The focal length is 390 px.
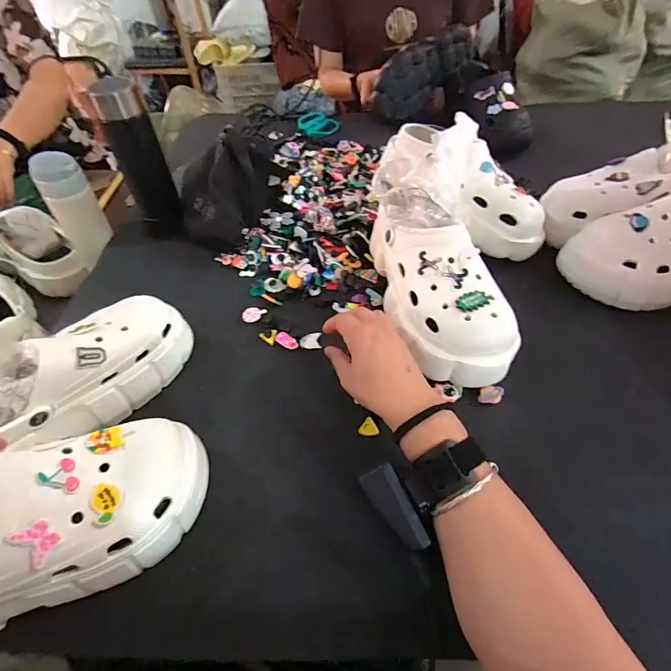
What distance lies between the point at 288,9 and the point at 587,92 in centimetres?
147.2

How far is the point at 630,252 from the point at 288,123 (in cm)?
69.9

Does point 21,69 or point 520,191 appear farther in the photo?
point 21,69

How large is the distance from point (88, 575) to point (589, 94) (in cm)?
203.1

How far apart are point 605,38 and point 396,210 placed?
5.360ft

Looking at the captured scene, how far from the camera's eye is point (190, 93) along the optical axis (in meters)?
1.181

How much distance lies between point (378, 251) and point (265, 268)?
16.5 cm

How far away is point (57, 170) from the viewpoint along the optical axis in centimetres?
55.9

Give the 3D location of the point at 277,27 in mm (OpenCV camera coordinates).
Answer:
(-308, -1633, 2055)

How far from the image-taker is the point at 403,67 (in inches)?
30.05

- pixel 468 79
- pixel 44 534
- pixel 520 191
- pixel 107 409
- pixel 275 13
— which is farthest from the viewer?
pixel 275 13

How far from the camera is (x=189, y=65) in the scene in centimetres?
223.2

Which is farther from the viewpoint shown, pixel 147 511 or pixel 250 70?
pixel 250 70

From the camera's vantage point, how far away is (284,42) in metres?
2.055

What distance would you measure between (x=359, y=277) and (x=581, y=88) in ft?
5.299

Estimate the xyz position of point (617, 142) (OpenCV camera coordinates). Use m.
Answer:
(0.634, -0.435, 0.872)

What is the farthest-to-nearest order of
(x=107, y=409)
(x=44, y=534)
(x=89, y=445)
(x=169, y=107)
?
(x=169, y=107) > (x=107, y=409) > (x=89, y=445) > (x=44, y=534)

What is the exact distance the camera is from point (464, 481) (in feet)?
0.959

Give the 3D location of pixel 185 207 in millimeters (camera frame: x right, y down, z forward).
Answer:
(-229, -196, 595)

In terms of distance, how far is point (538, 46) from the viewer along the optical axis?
5.190 feet

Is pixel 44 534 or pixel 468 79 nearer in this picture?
pixel 44 534

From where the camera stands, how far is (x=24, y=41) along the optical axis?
0.905m

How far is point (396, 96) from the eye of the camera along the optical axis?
77.2 centimetres
